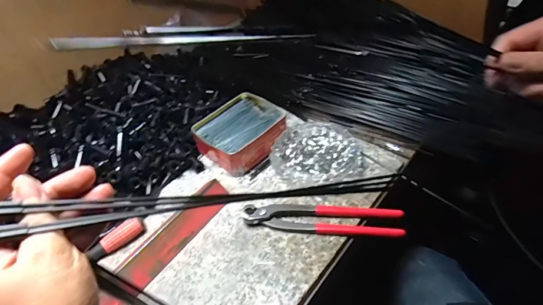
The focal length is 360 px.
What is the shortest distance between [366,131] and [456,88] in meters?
0.17

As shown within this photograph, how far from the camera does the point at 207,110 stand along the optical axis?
623 millimetres

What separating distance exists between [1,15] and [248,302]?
63.1 centimetres

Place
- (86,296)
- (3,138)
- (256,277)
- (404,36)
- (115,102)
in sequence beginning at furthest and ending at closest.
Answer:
(404,36) > (115,102) > (3,138) > (256,277) > (86,296)

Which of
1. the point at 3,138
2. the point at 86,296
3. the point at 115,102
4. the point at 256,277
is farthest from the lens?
the point at 115,102

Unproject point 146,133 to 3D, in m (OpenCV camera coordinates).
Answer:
(-0.199, -0.030, 0.581)

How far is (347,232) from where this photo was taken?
0.45 metres

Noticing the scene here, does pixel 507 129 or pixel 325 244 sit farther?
pixel 507 129

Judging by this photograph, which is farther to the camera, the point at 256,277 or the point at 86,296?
the point at 256,277

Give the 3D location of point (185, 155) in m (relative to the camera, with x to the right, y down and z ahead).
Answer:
(-0.128, 0.004, 0.544)

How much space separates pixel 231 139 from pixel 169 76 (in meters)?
0.27

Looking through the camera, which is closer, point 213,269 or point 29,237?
point 29,237

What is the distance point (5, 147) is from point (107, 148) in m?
0.15

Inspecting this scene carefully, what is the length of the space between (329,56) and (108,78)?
17.02 inches

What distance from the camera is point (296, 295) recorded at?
40.5 centimetres

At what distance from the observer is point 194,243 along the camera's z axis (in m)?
0.47

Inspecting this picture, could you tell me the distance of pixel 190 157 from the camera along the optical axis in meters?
0.55

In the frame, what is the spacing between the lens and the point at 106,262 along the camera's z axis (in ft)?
1.49

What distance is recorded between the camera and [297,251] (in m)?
0.44

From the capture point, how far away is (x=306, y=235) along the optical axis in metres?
0.46

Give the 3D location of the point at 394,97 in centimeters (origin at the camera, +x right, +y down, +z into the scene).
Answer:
(21.5, -9.6, 63.5)

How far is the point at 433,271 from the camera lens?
553mm

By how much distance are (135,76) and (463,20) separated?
2.186ft
